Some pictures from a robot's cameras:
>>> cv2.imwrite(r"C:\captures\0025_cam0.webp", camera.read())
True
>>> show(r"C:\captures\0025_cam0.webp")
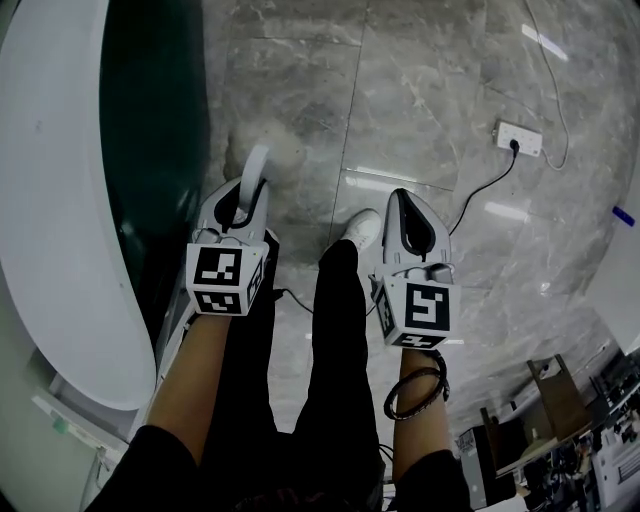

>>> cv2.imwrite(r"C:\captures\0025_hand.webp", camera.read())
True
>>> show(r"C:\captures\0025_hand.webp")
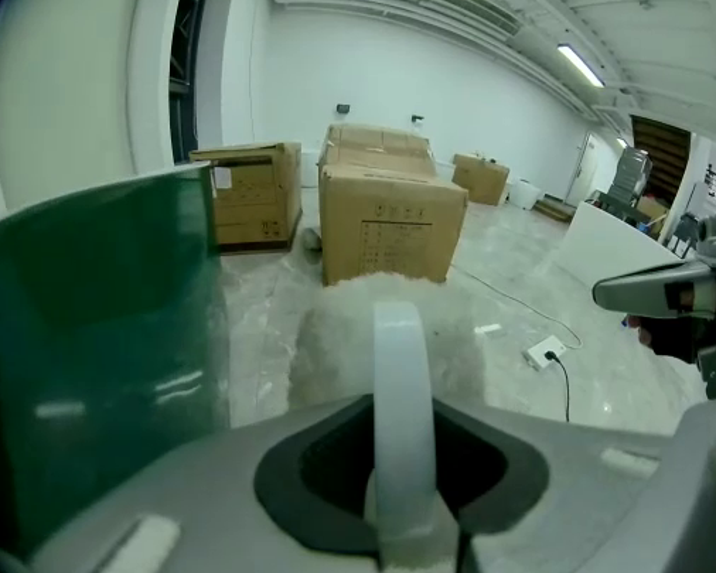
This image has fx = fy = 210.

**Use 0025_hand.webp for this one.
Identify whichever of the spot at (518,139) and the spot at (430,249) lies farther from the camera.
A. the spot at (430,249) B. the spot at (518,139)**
B.

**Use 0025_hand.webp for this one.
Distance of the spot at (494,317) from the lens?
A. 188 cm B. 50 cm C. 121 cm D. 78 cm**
D.

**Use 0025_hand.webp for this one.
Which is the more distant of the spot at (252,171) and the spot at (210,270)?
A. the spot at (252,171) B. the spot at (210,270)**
A.

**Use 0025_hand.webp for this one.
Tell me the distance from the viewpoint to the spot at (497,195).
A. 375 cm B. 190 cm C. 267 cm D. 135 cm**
C.

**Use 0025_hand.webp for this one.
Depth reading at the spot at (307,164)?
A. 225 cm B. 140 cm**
A.

